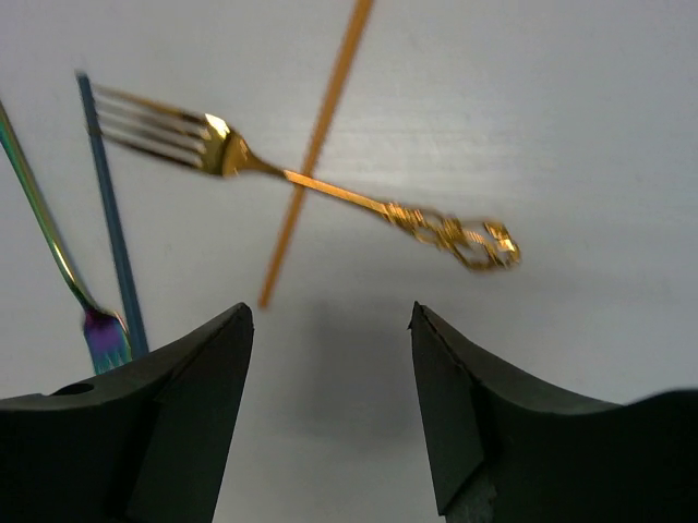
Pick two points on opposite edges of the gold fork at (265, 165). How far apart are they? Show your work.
Real size: about 22.0 cm
Edge pixels: (96, 105), (519, 255)
Size in the image = sqrt((519 - 96)^2 + (255 - 105)^2) = 449 px
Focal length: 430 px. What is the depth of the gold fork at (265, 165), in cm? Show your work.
Depth = focal length * real size / size in the image = 430 * 22.0 / 449 = 21.1 cm
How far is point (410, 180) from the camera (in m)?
0.202
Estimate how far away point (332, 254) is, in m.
0.210
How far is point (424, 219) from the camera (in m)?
0.204
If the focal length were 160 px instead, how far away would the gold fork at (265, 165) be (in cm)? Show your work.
Depth = focal length * real size / size in the image = 160 * 22.0 / 449 = 7.8 cm
